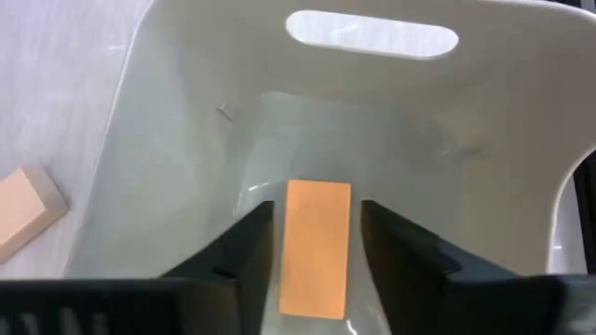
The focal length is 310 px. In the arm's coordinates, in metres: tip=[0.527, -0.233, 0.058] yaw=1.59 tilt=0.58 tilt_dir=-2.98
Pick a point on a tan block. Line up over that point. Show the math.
Tan block: at (32, 201)
Where the gripper would land: (325, 223)
Gap right in the image ~ -0.153 m
Gap up in the image ~ 0.010 m
Image right, in the arm's axes = (cos(yaw), sin(yaw)) = (cos(1.59), sin(1.59)) = (-0.019, 1.000)
Image up, in the arm's axes = (-sin(yaw), cos(yaw)) = (-1.000, -0.019)
Move = gap right * image right + gap up * image up = -0.153 * (-0.019, 1.000) + 0.010 * (-1.000, -0.019) = (-0.007, -0.153) m
New position = tip + move = (0.527, -0.233) + (-0.007, -0.153) = (0.520, -0.386) m
Distance to move = sqrt((-0.007)**2 + (-0.153)**2) = 0.153 m
Lined up already (within 0.02 m)? 0.153 >= 0.02, so no
